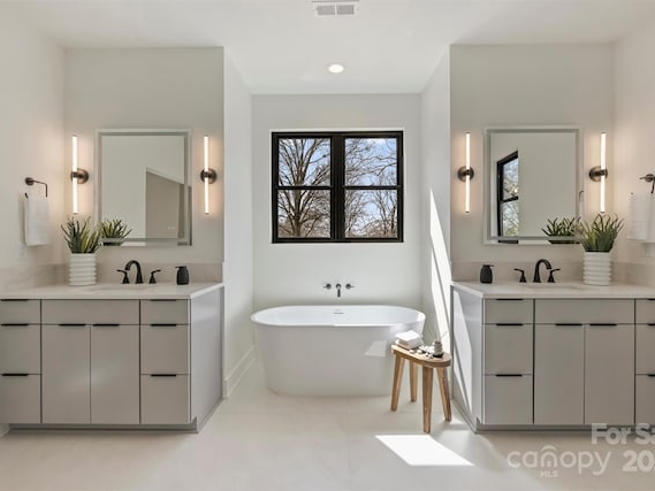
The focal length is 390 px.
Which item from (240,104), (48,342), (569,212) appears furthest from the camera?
(240,104)

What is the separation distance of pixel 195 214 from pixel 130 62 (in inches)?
49.6

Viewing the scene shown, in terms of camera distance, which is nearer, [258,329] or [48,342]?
[48,342]

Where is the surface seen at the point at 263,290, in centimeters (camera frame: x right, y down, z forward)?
(-65, 46, 401)

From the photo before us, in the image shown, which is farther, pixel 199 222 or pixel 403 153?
pixel 403 153

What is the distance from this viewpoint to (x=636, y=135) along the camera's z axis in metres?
2.67

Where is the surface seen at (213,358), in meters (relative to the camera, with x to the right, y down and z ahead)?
(-0.82, 0.82, 2.87)

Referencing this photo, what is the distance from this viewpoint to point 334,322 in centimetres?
378

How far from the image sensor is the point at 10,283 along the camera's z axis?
101 inches

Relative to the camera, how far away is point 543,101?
289 cm

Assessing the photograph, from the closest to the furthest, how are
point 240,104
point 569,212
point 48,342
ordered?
point 48,342 < point 569,212 < point 240,104

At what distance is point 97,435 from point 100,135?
213 centimetres

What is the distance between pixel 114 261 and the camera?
10.1ft

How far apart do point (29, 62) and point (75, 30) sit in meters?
0.38

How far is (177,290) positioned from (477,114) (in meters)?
2.48

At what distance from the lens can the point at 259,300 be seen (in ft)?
13.2

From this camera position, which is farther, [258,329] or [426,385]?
[258,329]

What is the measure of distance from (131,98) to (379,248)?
2519mm

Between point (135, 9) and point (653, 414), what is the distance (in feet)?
13.4

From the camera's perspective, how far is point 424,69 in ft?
11.0

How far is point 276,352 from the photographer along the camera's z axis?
9.94 feet

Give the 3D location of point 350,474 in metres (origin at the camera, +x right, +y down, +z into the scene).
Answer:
(0.12, 1.19, 2.03)

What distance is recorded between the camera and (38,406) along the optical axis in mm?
2447
